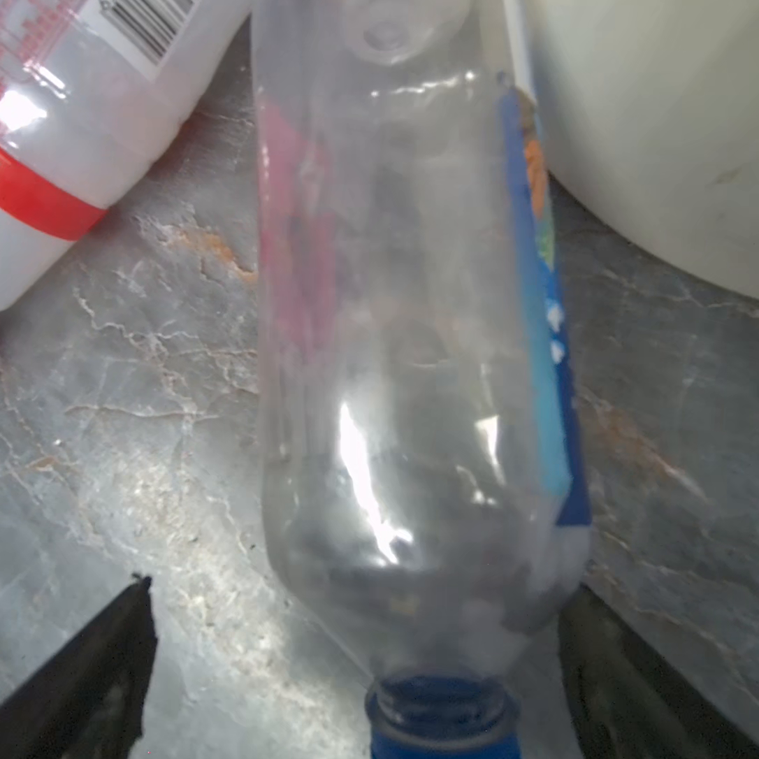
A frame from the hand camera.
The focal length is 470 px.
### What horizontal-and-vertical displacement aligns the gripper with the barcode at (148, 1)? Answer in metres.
Left: 0.054 m / up: 0.107 m

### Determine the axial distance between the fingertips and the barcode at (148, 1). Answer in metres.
0.091 m

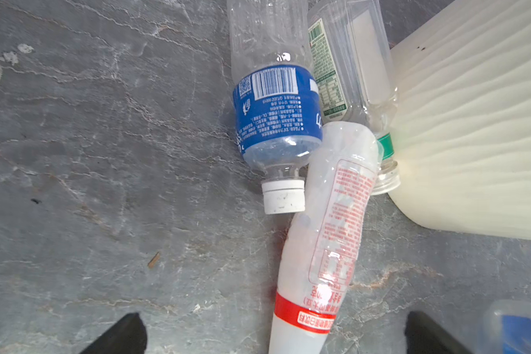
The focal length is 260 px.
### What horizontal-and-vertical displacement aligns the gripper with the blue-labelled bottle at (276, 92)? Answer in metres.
Right: 0.006 m / up: 0.058 m

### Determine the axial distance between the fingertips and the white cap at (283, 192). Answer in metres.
0.097 m

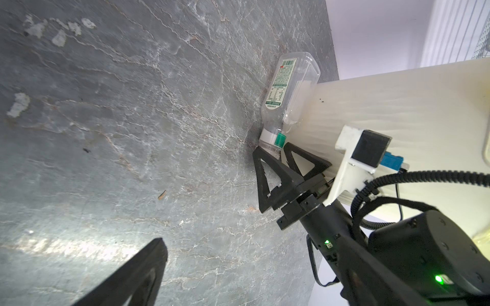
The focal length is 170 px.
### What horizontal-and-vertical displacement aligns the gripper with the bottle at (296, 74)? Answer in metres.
Right: 0.075 m / up: 0.067 m

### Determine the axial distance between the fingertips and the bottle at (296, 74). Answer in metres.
0.212 m

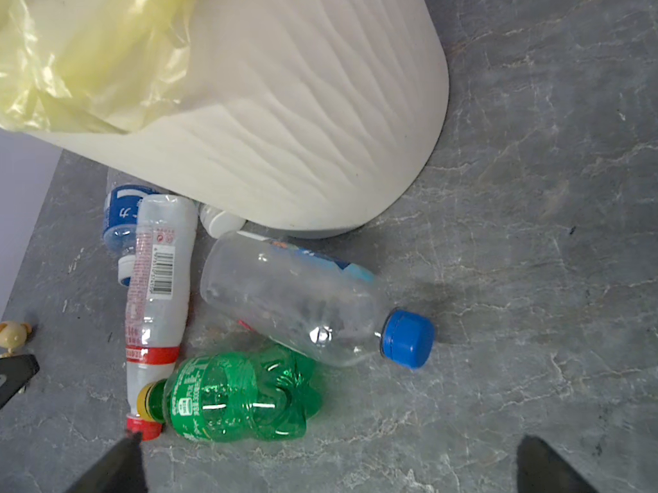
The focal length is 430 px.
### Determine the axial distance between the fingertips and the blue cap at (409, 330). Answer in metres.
0.138 m

